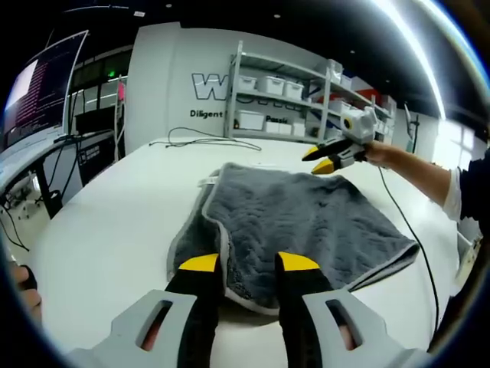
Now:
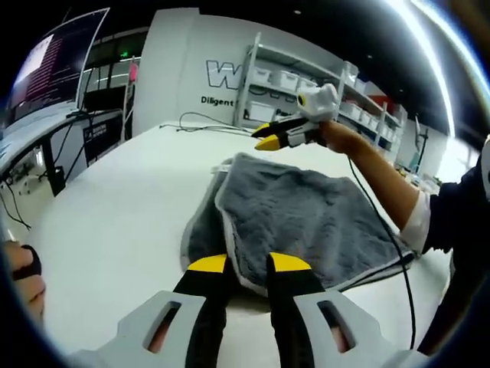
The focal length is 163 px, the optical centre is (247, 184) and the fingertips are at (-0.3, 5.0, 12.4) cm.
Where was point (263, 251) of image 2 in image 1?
[252, 263]
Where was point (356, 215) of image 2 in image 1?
[353, 214]
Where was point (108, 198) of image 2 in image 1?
[100, 219]
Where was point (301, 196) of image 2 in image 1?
[291, 201]
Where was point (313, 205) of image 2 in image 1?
[305, 209]
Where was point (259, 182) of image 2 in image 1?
[247, 191]
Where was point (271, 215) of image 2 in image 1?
[259, 225]
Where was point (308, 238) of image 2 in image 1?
[299, 245]
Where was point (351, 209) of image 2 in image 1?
[347, 208]
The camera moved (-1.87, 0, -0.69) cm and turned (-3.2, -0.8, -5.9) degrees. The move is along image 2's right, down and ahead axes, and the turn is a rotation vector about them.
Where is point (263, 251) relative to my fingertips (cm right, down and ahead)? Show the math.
Same point in image 1: (252, 263)
Lens distortion: too large to triangulate
Estimated depth ≈ 15.4 cm
Right of the camera ≈ 1.6 cm
Down from the camera ≈ 6.8 cm
Offset = (right, down, depth) - fingertips = (1.6, 6.8, 15.4) - (-0.3, 5.0, 12.4) = (1.9, 1.8, 3.0) cm
Between the fingers? no
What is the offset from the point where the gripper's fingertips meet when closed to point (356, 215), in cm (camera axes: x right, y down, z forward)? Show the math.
Same point in image 1: (353, 214)
Lens distortion: too large to triangulate
Estimated depth ≈ 24.5 cm
Right of the camera ≈ 19.8 cm
Down from the camera ≈ 5.8 cm
Offset = (right, down, depth) - fingertips = (19.8, 5.8, 24.5) - (-0.3, 5.0, 12.4) = (20.1, 0.8, 12.1) cm
Between the fingers? no
